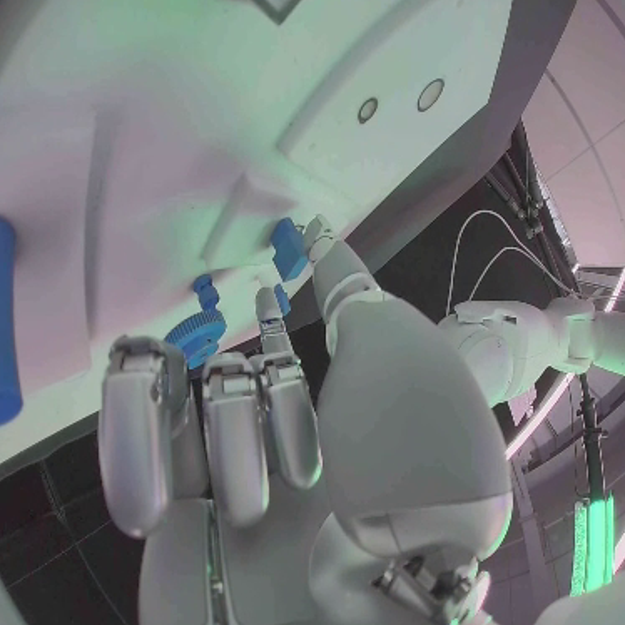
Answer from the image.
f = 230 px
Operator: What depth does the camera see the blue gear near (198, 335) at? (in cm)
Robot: Somewhere near 17.0 cm.
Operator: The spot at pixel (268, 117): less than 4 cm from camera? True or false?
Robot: False.
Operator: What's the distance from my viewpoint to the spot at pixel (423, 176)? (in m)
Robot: Estimated at 0.240 m.
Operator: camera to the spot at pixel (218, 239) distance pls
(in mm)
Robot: 117 mm, roughly.
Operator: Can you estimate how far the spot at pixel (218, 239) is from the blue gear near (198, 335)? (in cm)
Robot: That's roughly 8.1 cm.
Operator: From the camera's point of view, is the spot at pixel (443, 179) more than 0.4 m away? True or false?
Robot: False.
